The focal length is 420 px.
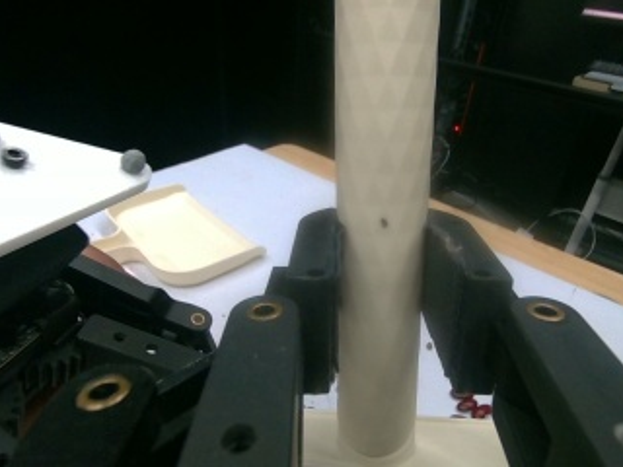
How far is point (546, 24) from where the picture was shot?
138.2 centimetres

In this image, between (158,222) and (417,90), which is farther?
(158,222)

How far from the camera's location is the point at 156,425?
0.205 ft

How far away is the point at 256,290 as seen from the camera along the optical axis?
0.395 meters

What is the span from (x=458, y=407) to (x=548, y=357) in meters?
0.268

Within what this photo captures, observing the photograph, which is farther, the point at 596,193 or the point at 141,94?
the point at 596,193

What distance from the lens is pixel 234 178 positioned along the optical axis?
1.928 ft

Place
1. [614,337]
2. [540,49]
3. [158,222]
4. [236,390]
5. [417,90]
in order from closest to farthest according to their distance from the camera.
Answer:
[236,390]
[417,90]
[614,337]
[158,222]
[540,49]

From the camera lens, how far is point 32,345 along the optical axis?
0.124 metres

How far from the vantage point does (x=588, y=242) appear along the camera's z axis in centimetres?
155.6

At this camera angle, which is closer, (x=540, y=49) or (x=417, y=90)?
(x=417, y=90)

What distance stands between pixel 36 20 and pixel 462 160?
1673 millimetres

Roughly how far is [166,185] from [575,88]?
96.5 cm

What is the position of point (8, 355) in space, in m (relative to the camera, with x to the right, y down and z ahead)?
(-0.080, 0.032, 0.118)

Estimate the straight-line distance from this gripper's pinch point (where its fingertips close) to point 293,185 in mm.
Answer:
473

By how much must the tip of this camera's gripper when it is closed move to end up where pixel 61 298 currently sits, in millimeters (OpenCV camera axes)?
(-93, 13, 23)

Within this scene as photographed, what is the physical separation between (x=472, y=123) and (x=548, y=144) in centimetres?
37.6

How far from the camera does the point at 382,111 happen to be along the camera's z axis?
83 mm

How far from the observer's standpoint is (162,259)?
1.389 ft

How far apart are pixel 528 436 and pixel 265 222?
1.448ft

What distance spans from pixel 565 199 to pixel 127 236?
1688mm

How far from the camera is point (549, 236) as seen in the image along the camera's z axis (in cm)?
168.8

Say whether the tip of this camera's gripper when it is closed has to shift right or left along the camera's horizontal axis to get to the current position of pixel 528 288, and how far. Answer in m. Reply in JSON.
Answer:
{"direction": "right", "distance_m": 0.201}

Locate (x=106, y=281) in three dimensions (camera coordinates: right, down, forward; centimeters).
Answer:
(-6.7, 1.6, 14.4)

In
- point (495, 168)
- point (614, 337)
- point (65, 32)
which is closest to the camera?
point (614, 337)

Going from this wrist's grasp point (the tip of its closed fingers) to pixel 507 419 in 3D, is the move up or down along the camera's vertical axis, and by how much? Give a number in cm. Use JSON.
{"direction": "down", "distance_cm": 2.5}

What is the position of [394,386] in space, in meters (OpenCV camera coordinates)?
(0.020, 0.036, 0.098)
